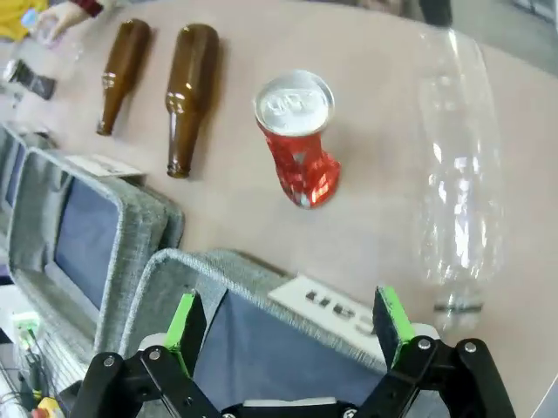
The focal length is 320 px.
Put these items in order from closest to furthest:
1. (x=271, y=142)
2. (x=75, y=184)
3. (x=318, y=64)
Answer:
1. (x=271, y=142)
2. (x=318, y=64)
3. (x=75, y=184)

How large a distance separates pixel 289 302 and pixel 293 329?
7.5 cm

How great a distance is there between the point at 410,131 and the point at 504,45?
0.536ft

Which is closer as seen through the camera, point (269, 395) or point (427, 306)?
point (427, 306)

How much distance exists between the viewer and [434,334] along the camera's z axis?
4.01 inches

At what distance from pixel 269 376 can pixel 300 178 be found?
0.645 ft

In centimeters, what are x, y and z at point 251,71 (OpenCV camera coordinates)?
(-3.4, -17.1, 35.0)

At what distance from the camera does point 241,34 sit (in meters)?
0.363

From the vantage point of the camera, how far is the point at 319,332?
0.662ft

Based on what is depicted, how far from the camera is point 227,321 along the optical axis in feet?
1.022

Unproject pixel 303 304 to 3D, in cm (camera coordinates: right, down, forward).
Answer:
(1.8, 6.7, 23.1)

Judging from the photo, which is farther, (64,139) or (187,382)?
(64,139)

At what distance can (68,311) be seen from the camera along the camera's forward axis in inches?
14.93

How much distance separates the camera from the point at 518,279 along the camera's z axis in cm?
22.6

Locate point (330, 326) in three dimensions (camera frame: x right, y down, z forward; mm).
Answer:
(35, 77, 207)

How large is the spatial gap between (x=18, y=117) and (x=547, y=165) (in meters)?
1.069

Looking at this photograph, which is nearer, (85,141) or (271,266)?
(271,266)

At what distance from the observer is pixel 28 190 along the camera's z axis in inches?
15.69

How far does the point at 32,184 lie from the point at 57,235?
0.332ft

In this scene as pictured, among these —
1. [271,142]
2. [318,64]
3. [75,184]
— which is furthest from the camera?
[75,184]

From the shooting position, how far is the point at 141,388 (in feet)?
0.290

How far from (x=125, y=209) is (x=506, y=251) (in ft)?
1.176

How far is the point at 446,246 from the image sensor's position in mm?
255
